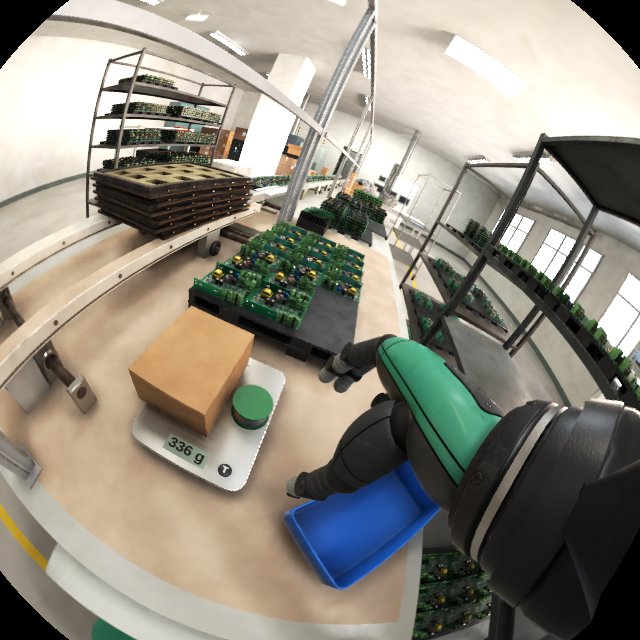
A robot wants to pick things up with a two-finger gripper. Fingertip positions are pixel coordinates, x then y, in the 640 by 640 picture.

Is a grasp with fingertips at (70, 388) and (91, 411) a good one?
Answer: Yes

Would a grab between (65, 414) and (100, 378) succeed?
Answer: Yes

